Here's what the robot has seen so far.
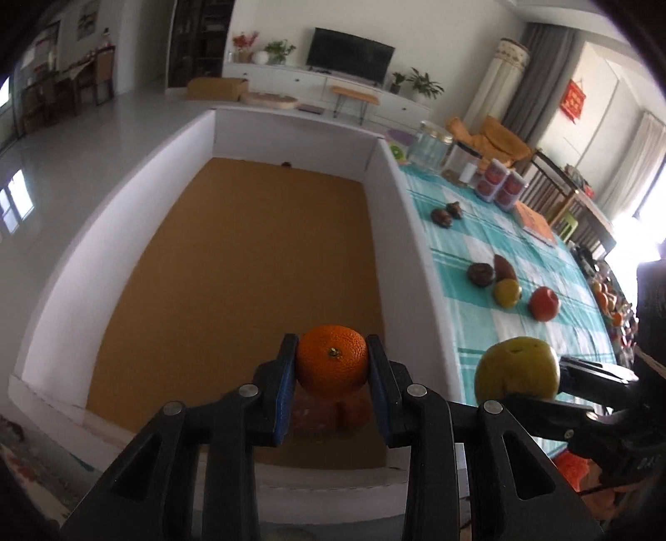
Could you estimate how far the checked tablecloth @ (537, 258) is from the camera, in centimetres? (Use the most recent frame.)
Roughly 51.8 centimeters.

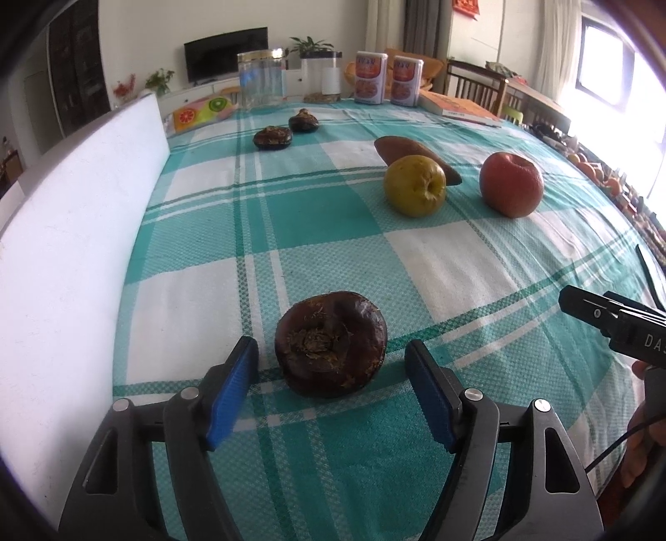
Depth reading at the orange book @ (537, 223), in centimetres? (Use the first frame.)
Roughly 62.3 centimeters.

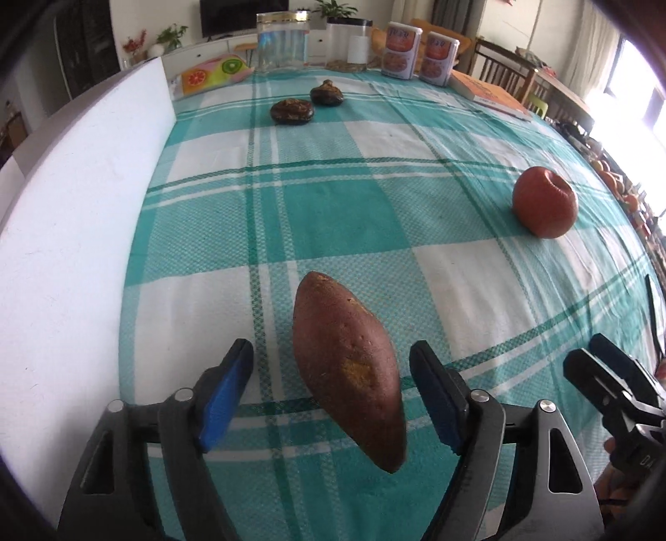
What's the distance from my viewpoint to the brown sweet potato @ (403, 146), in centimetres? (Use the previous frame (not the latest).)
Roughly 20.2 centimeters.

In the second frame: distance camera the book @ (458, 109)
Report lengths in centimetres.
Roughly 43.1 centimeters.

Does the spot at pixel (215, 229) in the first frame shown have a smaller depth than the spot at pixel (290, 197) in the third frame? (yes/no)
No.

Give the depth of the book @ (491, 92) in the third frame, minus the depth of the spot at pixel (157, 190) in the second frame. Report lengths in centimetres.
15.3 centimeters.

